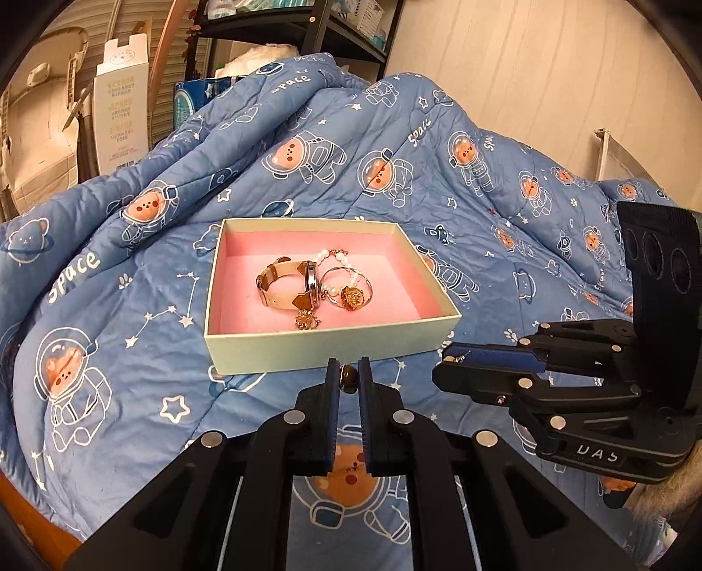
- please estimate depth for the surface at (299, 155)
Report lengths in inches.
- 12.7 inches.
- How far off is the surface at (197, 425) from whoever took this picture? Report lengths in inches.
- About 5.7 inches from the camera.
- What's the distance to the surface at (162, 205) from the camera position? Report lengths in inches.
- 9.4 inches.
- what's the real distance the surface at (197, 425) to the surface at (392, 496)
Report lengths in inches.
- Best guess: 5.5 inches.
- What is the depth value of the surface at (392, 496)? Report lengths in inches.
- Roughly 5.6 inches from the viewpoint.
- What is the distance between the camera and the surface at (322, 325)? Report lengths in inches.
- About 9.5 inches from the camera.
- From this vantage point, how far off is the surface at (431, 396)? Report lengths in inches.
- 8.2 inches from the camera.
